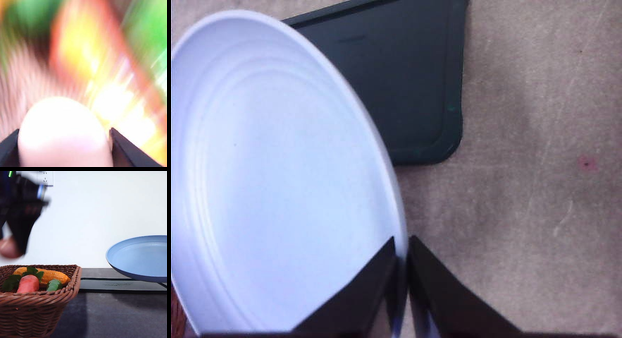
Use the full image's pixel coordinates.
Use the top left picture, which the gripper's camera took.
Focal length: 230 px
Camera-to-point 122,54 range, in inches?
7.2 in

Give me the range from the camera to point 160,53. Give it in inches.
7.4 in

Farther one, point 63,52 or the egg at 64,148?
Point 63,52

what depth is point 15,107 at
Give it in inches.
8.1 in

In the actual world, point 15,107 is how far from point 63,52, in inches?
3.2 in

I'd like the distance from the camera to point 141,2. Give it in inches.
7.2 in

